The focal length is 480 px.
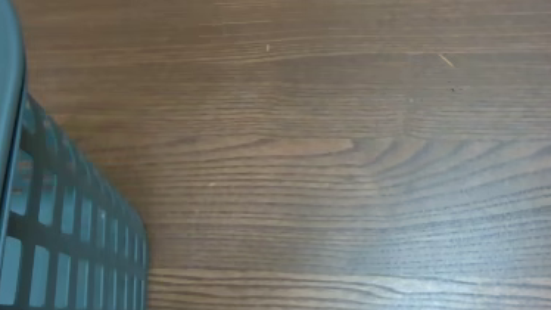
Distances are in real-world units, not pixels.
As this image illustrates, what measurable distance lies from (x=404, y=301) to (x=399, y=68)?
216 millimetres

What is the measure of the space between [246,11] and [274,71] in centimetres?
7.8

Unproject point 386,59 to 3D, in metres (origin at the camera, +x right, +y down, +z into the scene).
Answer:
(0.108, -0.092, 0.465)

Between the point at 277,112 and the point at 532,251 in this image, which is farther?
the point at 277,112

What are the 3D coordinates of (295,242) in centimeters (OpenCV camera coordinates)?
(1.7, 7.7, 41.5)

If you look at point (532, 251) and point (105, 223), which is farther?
point (532, 251)

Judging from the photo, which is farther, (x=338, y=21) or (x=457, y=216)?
(x=338, y=21)

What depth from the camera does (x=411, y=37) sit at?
47.0 cm

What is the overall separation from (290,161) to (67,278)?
235mm

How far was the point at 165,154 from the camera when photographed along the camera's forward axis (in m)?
0.458

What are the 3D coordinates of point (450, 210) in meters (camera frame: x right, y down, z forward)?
(0.151, 0.048, 0.409)

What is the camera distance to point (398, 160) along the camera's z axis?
430mm

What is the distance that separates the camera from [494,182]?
41.3 cm

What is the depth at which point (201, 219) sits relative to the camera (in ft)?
1.419

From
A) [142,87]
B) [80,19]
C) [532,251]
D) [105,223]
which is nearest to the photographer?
[105,223]

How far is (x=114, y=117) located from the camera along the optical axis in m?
0.477

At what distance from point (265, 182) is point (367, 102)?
12.2 cm

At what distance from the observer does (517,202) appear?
405mm

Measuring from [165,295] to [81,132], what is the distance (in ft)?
0.606

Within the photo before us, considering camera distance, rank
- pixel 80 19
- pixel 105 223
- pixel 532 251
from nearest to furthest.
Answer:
1. pixel 105 223
2. pixel 532 251
3. pixel 80 19

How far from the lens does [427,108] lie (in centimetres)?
44.3

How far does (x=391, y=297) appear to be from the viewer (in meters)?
0.391
